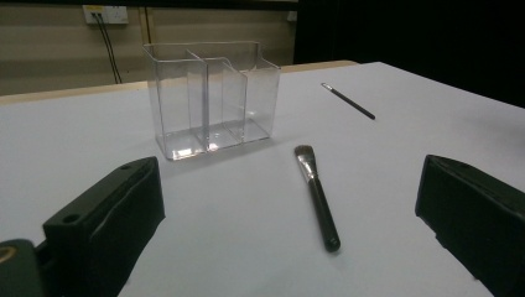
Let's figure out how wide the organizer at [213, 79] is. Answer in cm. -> 13 cm
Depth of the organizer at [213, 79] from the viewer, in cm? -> 25 cm
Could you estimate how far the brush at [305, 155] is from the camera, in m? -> 0.29 m
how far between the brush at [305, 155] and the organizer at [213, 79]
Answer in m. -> 0.13 m
